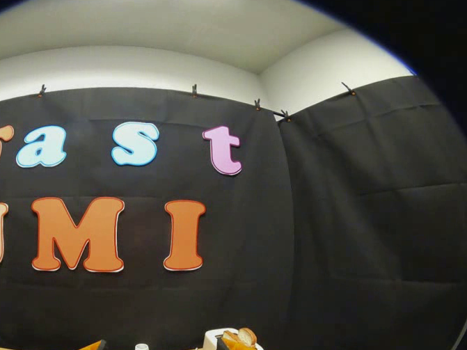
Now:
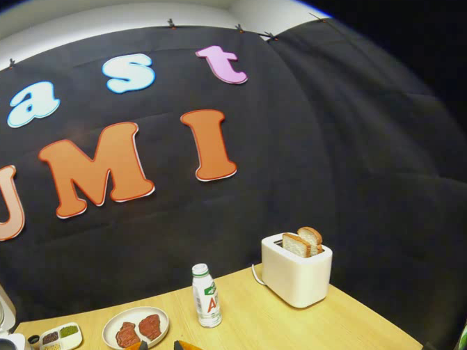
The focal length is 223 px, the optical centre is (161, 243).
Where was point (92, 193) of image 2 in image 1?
[68, 256]
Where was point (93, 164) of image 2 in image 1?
[76, 230]
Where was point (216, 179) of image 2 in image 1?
[180, 270]
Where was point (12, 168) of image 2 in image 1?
[5, 206]
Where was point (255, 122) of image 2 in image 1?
[233, 218]
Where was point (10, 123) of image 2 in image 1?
[18, 160]
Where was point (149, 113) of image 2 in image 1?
[139, 193]
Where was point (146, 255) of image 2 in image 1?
[100, 321]
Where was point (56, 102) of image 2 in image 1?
[63, 155]
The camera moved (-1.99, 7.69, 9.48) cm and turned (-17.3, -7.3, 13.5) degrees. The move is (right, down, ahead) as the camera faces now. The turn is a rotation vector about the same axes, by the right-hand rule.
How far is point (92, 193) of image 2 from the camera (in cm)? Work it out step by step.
Same point in image 1: (68, 256)
Lens distortion: too large to triangulate
Estimated depth: about 77.4 cm
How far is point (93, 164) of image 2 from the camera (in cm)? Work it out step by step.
Same point in image 1: (76, 230)
Lens distortion: too large to triangulate
Estimated depth: about 73.8 cm
